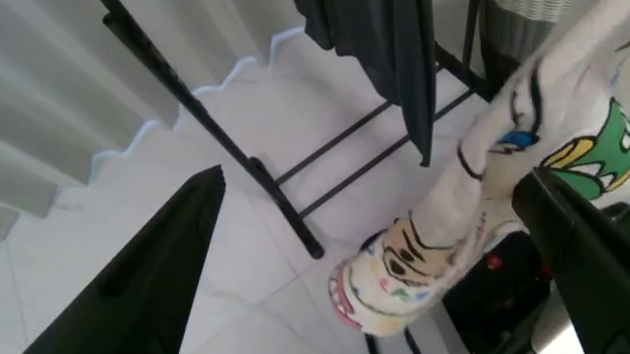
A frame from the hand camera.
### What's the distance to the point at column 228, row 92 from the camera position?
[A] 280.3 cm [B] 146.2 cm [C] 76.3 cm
B

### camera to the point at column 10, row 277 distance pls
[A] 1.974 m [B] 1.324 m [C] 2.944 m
B

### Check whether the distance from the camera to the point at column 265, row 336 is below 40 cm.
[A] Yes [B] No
B

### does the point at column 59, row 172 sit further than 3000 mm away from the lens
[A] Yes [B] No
B

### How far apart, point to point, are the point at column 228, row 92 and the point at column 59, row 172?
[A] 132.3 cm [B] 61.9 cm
B

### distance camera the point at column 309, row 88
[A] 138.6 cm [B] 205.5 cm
A

